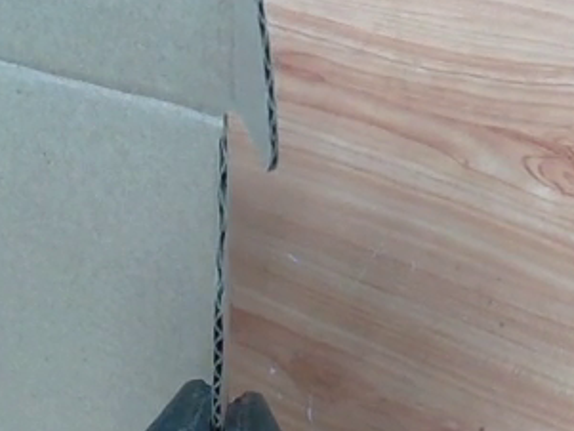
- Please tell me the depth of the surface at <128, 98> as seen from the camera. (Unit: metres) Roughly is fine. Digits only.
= 0.14
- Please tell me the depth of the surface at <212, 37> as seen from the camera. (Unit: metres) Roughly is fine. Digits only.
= 0.13
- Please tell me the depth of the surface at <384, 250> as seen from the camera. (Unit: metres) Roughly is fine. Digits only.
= 0.29
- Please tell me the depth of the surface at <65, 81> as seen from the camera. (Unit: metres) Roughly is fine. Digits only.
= 0.14
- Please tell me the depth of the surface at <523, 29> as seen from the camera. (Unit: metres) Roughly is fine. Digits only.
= 0.31
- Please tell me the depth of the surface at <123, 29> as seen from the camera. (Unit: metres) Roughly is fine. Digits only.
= 0.14
